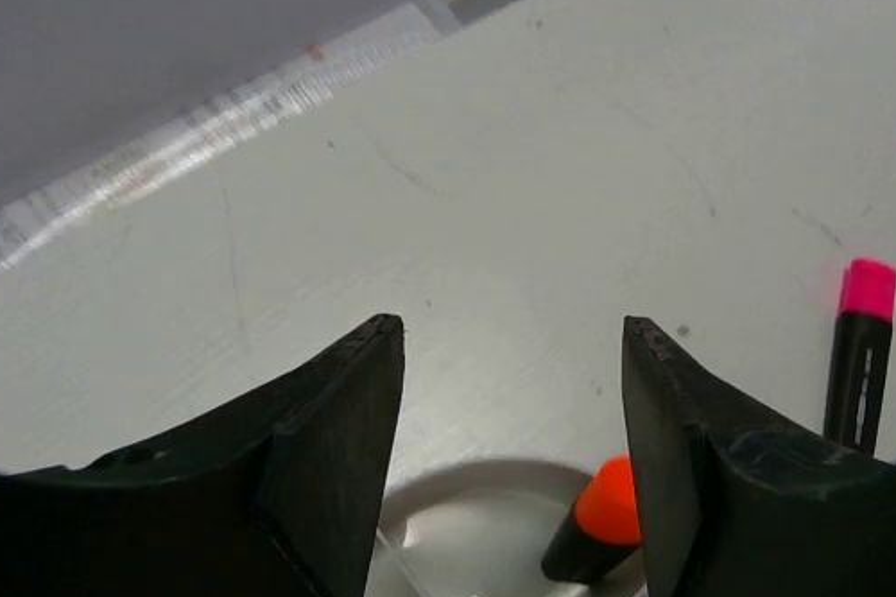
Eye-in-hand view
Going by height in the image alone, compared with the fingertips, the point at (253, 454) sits lower.
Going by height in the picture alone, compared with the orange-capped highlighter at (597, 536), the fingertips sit higher.
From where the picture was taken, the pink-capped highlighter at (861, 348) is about 35 cm away.
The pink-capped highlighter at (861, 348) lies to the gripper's right.
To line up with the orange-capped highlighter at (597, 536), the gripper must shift right.
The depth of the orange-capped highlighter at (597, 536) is 21 cm.
